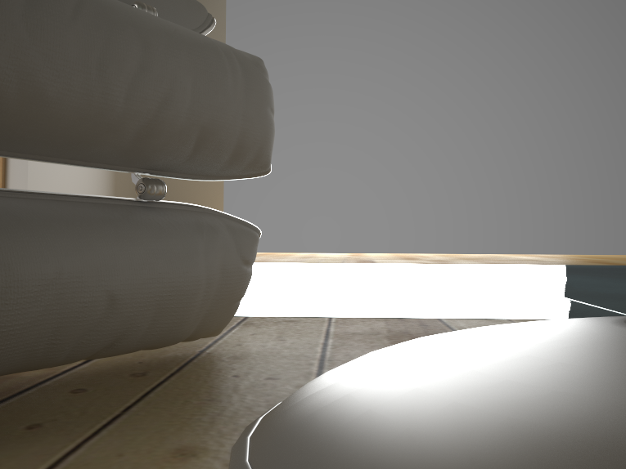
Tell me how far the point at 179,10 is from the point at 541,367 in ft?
1.78

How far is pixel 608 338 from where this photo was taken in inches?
14.4

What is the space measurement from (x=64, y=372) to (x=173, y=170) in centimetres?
20

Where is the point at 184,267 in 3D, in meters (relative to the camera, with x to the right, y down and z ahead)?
(-0.11, 0.03, 0.61)

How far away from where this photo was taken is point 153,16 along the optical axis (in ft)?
1.87

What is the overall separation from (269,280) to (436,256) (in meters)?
3.11

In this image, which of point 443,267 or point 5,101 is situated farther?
point 443,267

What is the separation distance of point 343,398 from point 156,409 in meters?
0.18

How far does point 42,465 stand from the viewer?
0.37 m

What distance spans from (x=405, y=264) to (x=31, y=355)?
2.94m

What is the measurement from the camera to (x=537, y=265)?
325 cm

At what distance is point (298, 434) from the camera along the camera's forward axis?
34 centimetres

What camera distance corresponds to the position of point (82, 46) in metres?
0.48

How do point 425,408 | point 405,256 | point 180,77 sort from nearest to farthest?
1. point 425,408
2. point 180,77
3. point 405,256

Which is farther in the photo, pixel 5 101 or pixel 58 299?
pixel 58 299

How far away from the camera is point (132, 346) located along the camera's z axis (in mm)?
594

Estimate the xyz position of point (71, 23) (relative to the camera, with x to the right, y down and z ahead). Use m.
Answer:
(-0.16, -0.14, 0.47)

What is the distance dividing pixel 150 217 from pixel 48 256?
0.14 m

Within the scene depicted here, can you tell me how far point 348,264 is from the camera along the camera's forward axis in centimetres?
333

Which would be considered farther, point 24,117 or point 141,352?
point 141,352

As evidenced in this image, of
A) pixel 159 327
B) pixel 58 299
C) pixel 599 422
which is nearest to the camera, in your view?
pixel 599 422

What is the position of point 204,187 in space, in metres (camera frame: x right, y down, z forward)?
(-0.92, -0.40, 6.15)

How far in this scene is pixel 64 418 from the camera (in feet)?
1.50
